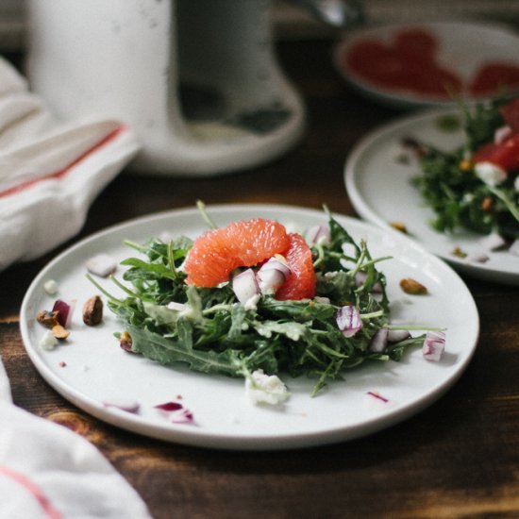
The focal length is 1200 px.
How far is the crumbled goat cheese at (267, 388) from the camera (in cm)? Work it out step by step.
Opposite edges: (245, 388), (287, 388)
Physical size ≈ 1.9 cm
Size in pixels = 287 - 245 = 42 px
Distance from the camera = focal length · physical size / size in pixels = 1200 · 1.9 / 42 = 54.3 cm
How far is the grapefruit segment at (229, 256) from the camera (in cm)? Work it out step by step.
Opposite edges: (185, 272), (283, 226)
Physical size ≈ 5.3 cm
Size in pixels = √((283 - 185)² + (272 - 226)²) = 108 px
Distance from the camera = focal length · physical size / size in pixels = 1200 · 5.3 / 108 = 58.9 cm
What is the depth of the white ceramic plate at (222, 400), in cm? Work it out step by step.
Opposite edges: (20, 326), (478, 326)
Physical size ≈ 21.4 cm
Size in pixels = 478 - 20 = 458 px
Distance from the camera = focal length · physical size / size in pixels = 1200 · 21.4 / 458 = 56.1 cm
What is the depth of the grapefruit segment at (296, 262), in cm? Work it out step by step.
Opposite edges: (298, 234), (284, 300)
Physical size ≈ 3.3 cm
Size in pixels = √((298 - 284)² + (300 - 234)²) = 67 px
Distance from the camera = focal length · physical size / size in pixels = 1200 · 3.3 / 67 = 59.1 cm
